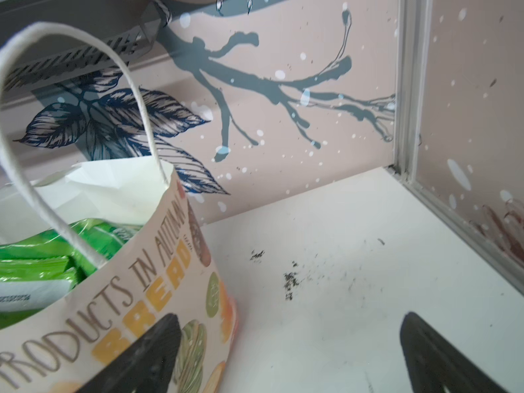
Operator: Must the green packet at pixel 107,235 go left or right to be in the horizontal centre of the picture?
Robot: right
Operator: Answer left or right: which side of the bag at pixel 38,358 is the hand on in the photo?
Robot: right
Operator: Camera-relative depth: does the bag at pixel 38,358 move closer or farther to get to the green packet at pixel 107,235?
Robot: farther
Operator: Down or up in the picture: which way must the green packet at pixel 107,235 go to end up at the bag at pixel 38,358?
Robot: down
